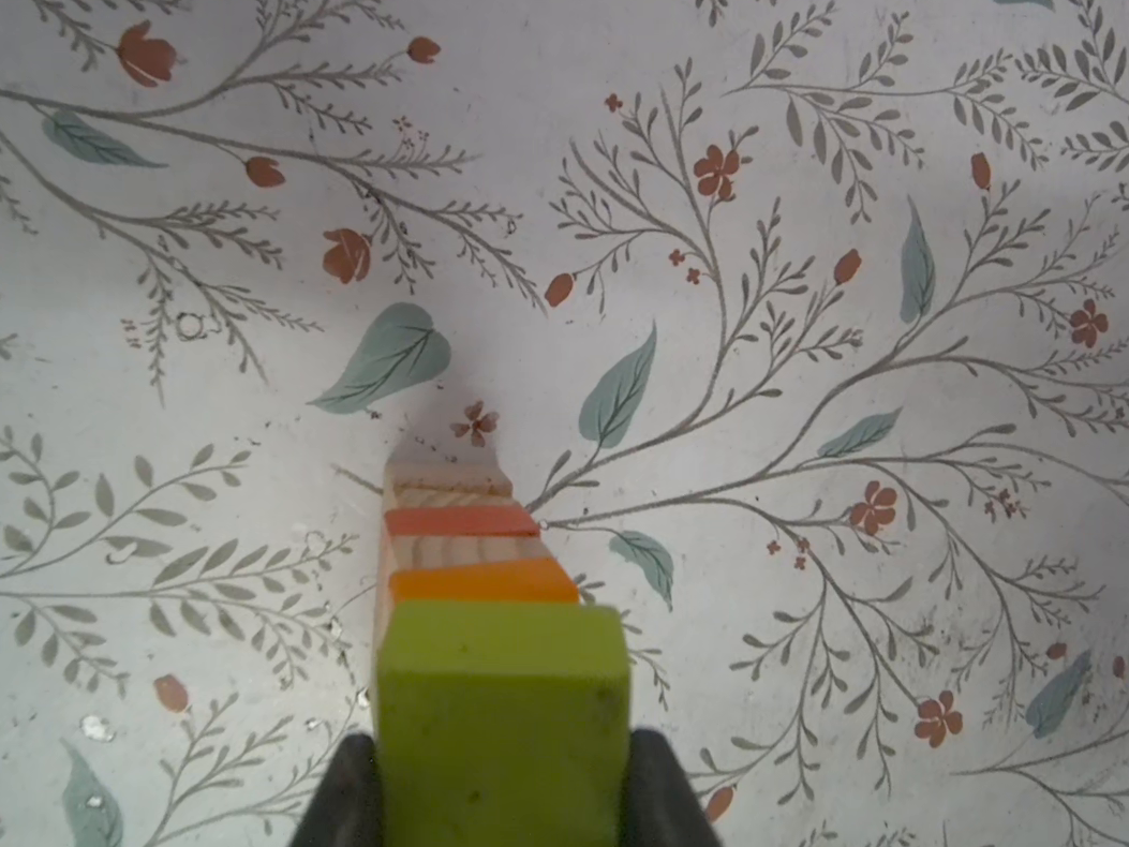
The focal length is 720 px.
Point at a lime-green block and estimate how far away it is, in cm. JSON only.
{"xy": [500, 680], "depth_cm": 8.2}
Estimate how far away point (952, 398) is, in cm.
21.8
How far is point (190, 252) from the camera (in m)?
0.160
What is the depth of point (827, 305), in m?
0.203
